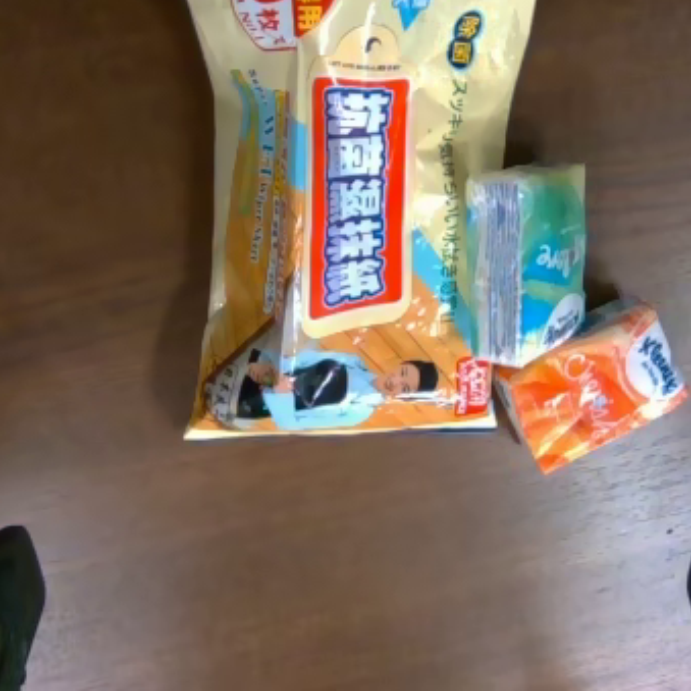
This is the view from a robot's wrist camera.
For the fingertips to meet the yellow packet at pixel (359, 182), what sideways, vertical and forward/back shift is required? In metres, please. Format: JSON Count right and up and forward as positive.
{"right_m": -0.003, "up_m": 0.013, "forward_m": 0.166}
